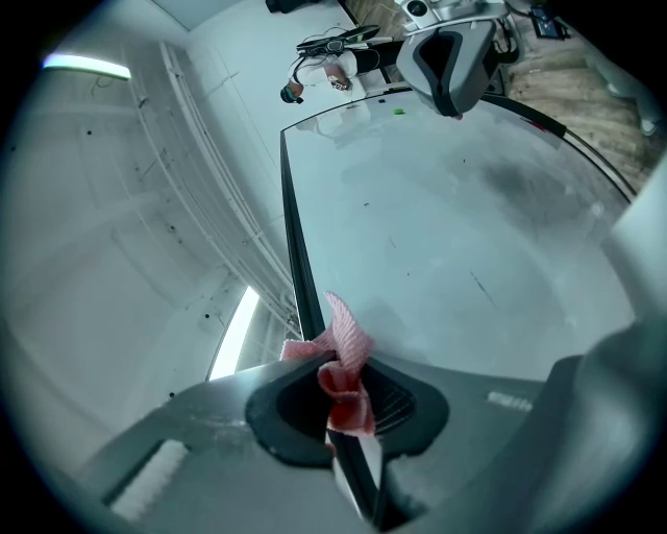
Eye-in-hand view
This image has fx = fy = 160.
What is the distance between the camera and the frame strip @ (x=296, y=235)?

Roughly 18 cm.

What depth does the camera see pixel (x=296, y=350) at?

Roughly 10 cm.

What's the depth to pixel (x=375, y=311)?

Roughly 12 cm.

